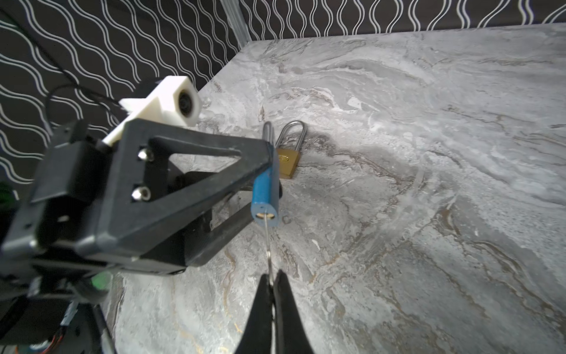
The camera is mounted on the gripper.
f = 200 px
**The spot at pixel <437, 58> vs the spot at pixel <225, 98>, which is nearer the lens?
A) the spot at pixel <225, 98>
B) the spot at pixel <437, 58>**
B) the spot at pixel <437, 58>

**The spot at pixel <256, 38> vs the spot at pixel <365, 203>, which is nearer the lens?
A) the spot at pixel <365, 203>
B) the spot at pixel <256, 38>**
A) the spot at pixel <365, 203>

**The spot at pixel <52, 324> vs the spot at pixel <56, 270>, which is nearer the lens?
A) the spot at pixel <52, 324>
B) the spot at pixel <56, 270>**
B) the spot at pixel <56, 270>

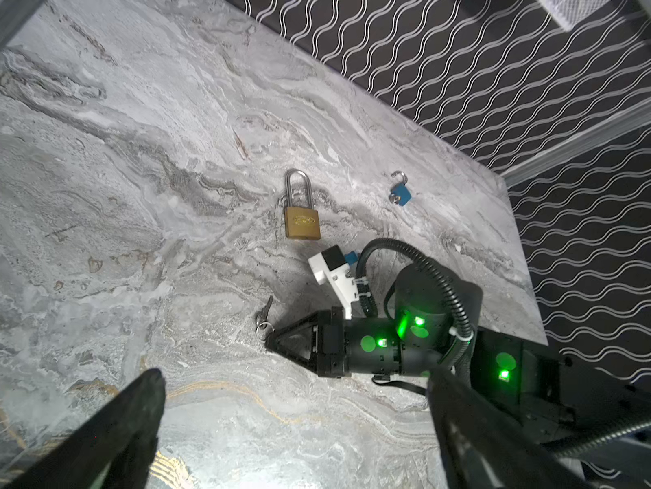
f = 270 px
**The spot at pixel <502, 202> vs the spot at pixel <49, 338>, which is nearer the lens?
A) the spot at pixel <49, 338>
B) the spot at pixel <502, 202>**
A) the spot at pixel <49, 338>

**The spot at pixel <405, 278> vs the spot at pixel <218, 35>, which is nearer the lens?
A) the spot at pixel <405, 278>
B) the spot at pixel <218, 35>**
A) the spot at pixel <405, 278>

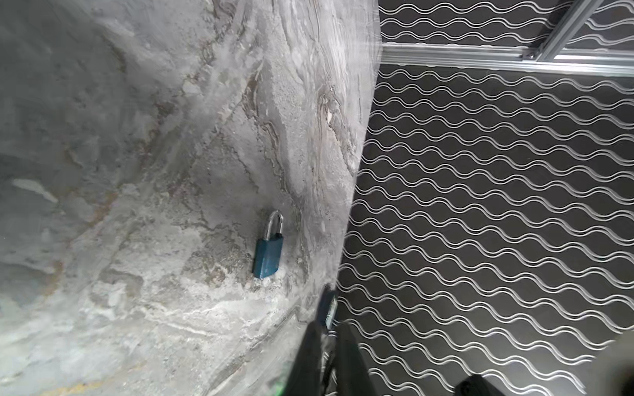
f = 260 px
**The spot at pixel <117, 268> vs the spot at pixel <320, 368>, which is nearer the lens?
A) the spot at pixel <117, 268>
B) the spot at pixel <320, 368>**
B) the spot at pixel <320, 368>

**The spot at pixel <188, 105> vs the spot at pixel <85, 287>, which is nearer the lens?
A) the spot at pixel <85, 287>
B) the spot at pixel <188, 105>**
A) the spot at pixel <85, 287>

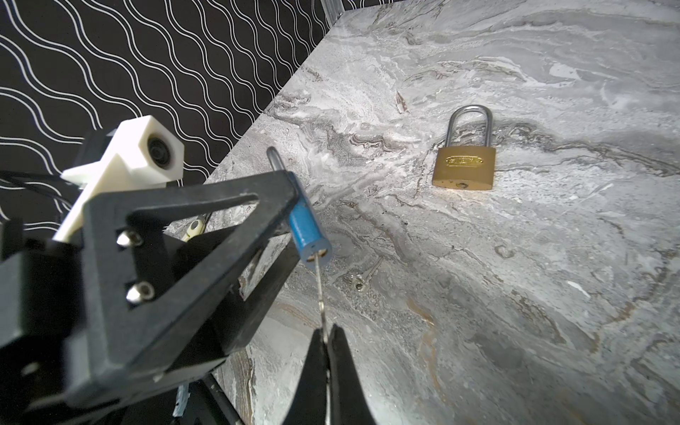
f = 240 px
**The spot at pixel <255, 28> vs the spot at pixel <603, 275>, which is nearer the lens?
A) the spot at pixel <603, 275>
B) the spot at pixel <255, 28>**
A) the spot at pixel <603, 275>

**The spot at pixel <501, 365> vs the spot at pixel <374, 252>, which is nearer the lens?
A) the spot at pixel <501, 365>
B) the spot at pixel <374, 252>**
A) the spot at pixel <501, 365>

